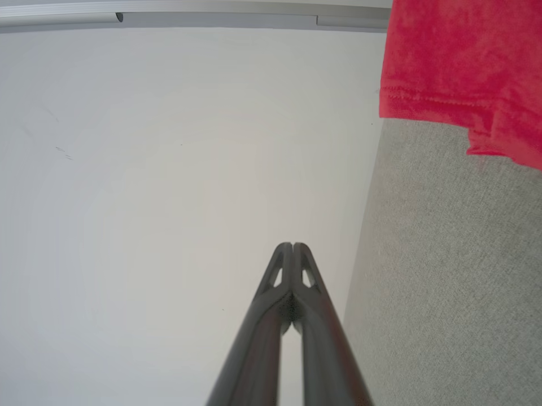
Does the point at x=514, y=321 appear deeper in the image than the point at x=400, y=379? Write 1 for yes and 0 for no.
0
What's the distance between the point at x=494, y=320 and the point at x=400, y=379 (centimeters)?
That's roughly 17.2 cm.
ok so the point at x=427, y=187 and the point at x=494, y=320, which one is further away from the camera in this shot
The point at x=427, y=187 is deeper.
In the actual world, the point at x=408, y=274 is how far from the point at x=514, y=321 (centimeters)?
Straight line: 12.0 cm.
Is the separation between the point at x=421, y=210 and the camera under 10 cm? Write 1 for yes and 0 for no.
0
